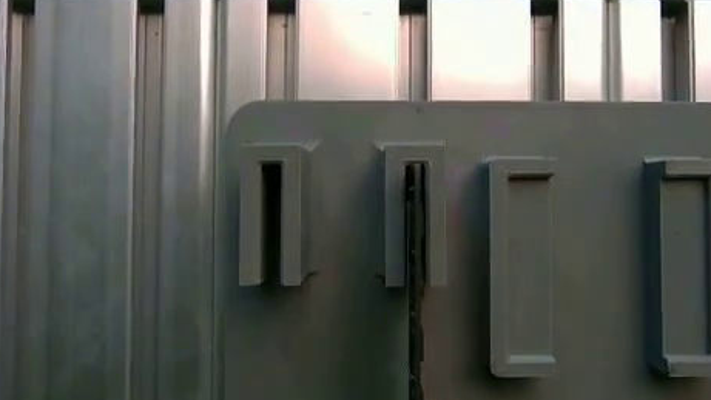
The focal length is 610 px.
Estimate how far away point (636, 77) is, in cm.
18.3
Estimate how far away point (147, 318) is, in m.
0.178
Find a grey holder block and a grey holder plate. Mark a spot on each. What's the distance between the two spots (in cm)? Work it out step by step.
Grey holder block: at (690, 240), depth ≈ 16.6 cm
Grey holder plate: at (611, 240), depth ≈ 17.4 cm
Gap across the image ≈ 1.8 cm
Depth gap = 17.4 - 16.6 = 0.8 cm
Straight-line distance = √(gap across the image² + depth gap²) = √(1.8² + 0.8²) = 2.0 cm
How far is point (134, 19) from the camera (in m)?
0.181
